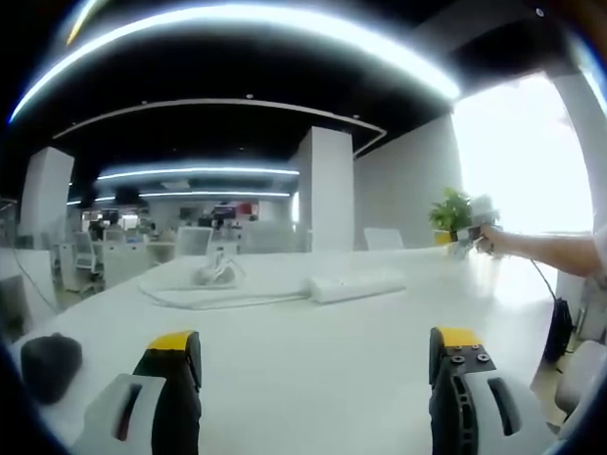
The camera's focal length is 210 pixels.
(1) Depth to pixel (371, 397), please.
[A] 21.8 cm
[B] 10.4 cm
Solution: B
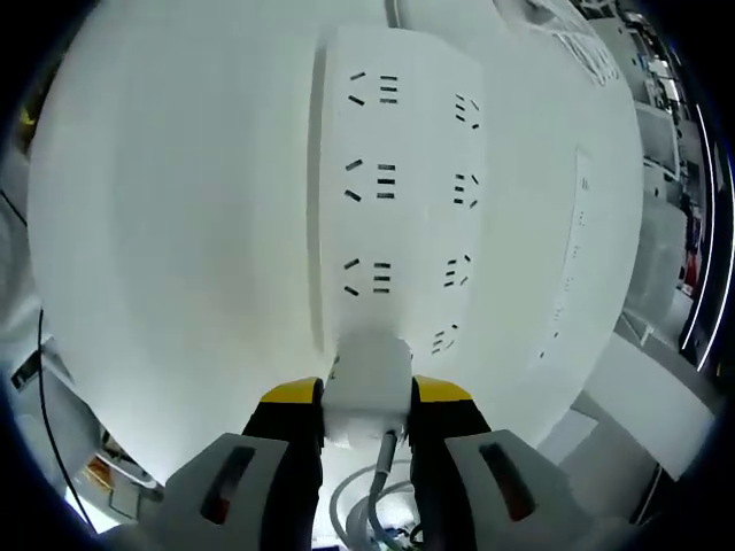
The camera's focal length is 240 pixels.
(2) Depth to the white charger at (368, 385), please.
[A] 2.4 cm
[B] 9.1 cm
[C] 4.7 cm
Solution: B
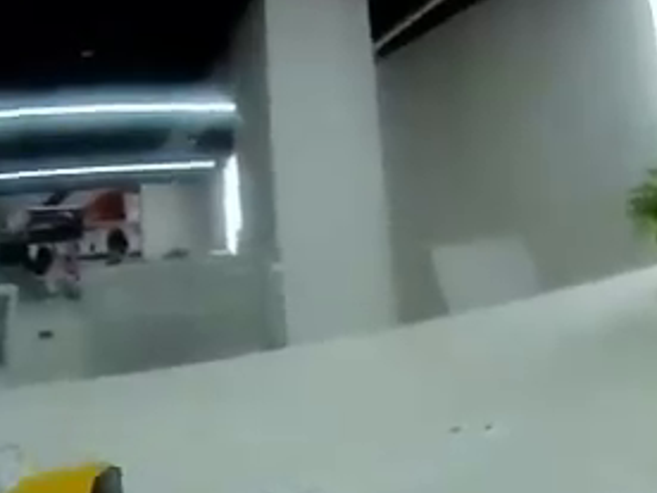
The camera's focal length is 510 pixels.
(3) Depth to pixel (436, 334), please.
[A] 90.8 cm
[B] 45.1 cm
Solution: A
